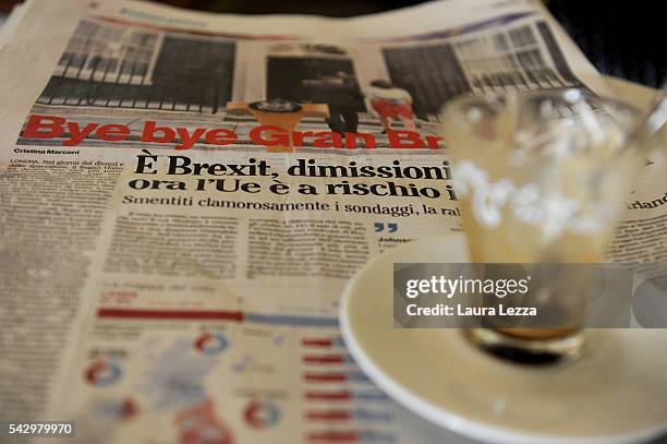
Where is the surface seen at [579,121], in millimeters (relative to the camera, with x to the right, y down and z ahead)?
(106, -43, 315)

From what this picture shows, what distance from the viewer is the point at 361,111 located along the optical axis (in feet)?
1.78

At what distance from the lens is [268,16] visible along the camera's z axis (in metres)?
0.69

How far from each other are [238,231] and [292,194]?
53mm

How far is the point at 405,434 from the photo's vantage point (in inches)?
11.1

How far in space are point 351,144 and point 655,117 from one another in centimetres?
20

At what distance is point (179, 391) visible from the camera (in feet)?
0.95

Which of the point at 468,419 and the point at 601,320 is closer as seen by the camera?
the point at 468,419

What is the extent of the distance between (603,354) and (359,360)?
104mm

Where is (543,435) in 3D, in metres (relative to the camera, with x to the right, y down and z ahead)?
(0.07, 0.08, 0.26)

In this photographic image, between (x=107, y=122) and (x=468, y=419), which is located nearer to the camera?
(x=468, y=419)

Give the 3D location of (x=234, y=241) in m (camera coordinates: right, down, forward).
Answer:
(-0.05, 0.01, 0.38)

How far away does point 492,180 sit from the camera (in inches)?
11.2

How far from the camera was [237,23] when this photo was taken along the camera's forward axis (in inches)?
26.6

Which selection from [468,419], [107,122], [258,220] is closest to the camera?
[468,419]

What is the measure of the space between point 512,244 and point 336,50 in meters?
0.38

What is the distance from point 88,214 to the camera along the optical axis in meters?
0.39

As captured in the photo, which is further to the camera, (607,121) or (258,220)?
(258,220)

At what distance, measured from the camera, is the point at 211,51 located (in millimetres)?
623

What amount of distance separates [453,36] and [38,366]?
18.8 inches

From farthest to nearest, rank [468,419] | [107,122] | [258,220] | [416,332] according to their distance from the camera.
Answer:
[107,122] > [258,220] > [416,332] > [468,419]

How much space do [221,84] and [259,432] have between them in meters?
0.35

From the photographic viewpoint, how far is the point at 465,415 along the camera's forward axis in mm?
263
